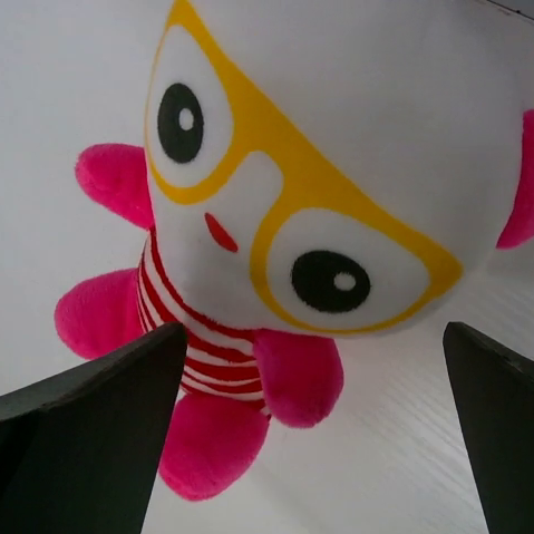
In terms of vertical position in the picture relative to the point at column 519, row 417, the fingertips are further up.
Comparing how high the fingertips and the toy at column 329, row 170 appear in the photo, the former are lower.
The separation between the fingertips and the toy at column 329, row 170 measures 3 inches.
